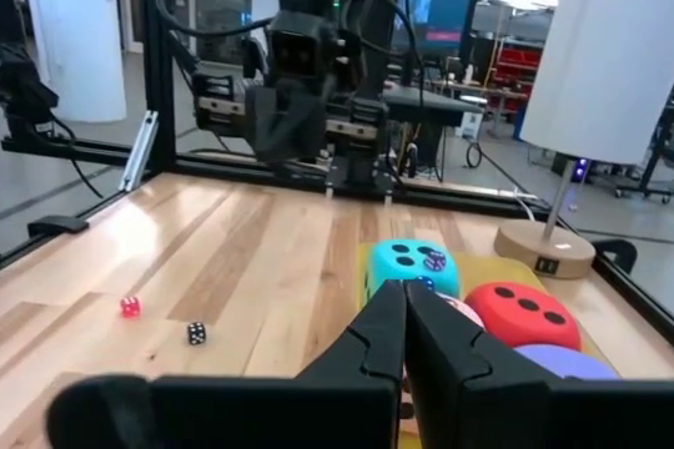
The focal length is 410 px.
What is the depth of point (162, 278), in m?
0.436
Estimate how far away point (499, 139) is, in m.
5.438
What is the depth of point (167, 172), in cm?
73.9
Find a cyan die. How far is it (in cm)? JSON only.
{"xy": [406, 260], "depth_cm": 37.4}
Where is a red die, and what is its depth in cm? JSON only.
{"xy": [526, 317], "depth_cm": 31.6}
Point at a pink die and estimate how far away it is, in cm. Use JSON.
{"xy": [129, 304], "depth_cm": 37.0}
